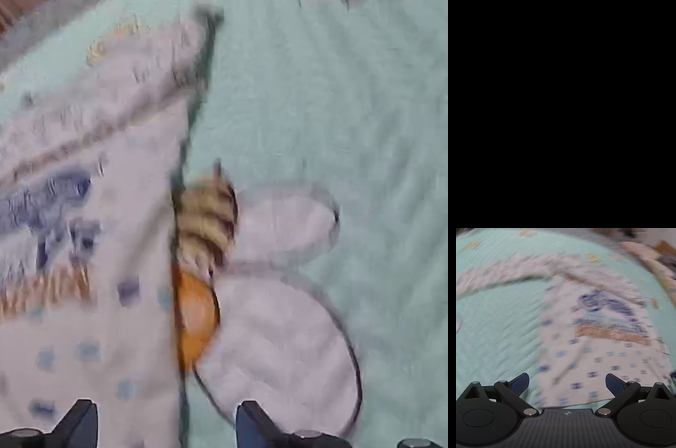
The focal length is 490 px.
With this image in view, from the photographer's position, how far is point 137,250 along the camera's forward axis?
0.808 ft

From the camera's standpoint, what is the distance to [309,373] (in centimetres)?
15.7

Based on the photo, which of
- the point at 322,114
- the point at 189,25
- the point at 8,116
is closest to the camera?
the point at 322,114

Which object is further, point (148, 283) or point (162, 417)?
point (148, 283)

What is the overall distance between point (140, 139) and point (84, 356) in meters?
0.167

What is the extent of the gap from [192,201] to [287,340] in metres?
0.104

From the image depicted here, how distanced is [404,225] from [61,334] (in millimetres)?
169

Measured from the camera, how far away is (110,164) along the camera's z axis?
1.094 ft

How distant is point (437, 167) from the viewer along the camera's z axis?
0.612 feet

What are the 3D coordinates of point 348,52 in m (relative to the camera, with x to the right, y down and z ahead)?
(0.075, -0.103, 0.279)

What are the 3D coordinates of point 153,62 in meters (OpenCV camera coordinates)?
(-0.061, -0.148, 0.434)

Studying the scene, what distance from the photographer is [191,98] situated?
33.3 centimetres

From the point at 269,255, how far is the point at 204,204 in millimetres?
57

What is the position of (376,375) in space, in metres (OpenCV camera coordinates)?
(0.048, 0.045, 0.145)

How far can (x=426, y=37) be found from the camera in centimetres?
25.1

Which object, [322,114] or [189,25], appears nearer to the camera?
[322,114]

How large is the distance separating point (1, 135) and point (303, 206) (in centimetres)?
48.5

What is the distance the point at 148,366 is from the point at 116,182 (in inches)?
5.78

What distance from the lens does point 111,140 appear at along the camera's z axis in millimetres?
362

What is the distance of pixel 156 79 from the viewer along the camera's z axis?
0.398 meters

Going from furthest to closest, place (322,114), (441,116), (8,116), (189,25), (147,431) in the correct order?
(8,116) → (189,25) → (322,114) → (441,116) → (147,431)

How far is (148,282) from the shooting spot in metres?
0.226

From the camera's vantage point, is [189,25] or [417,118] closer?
[417,118]
